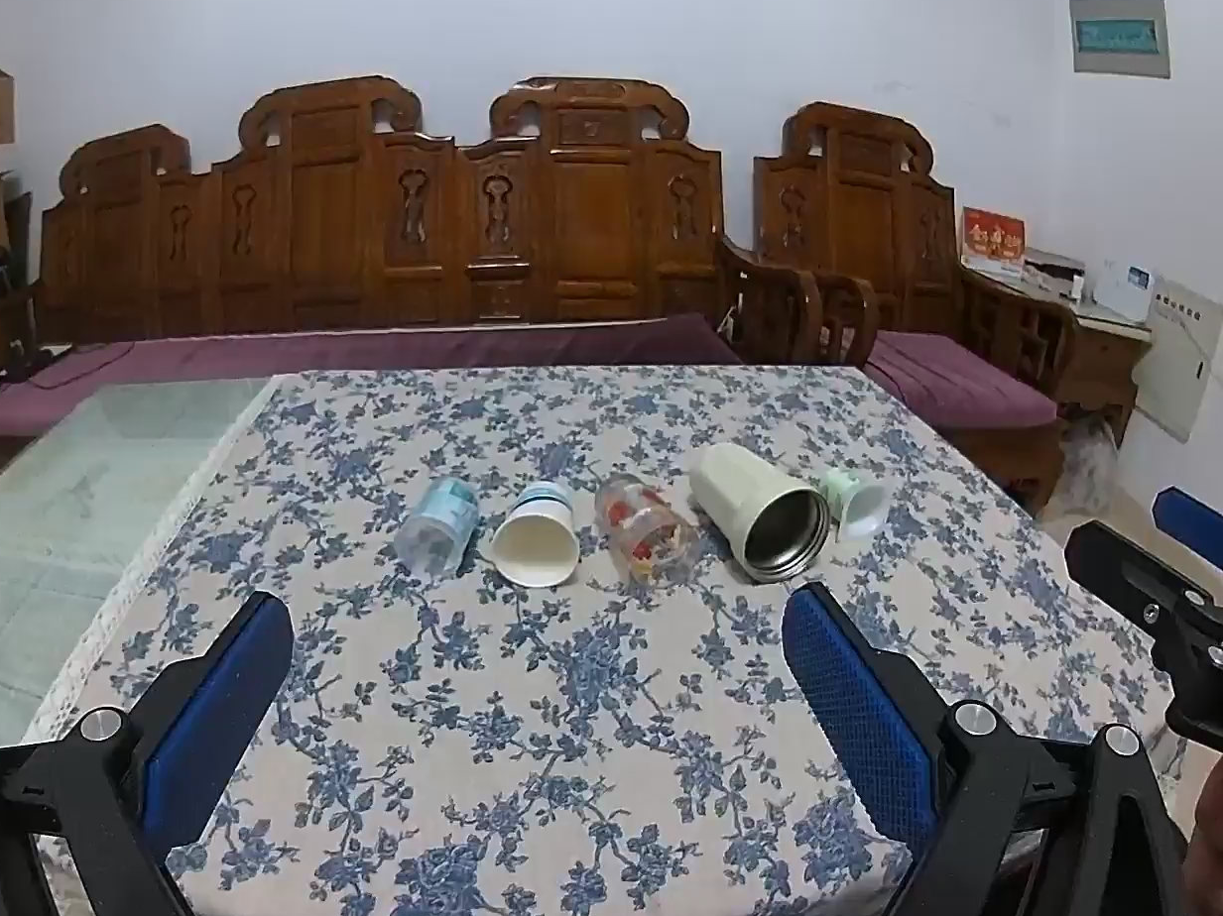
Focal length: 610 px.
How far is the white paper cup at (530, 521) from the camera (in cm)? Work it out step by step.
Actual size ≈ 8.7 cm
Endpoints: (526, 486), (540, 586)
Size in pixels = √((540 − 526)² + (586 − 486)²) = 101 px
Depth = focal length × actual size ÷ size in pixels = 610 × 8.7 ÷ 101 = 52.5 cm
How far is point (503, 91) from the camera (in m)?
1.450
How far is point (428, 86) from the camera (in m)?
1.437
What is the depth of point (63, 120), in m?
1.363
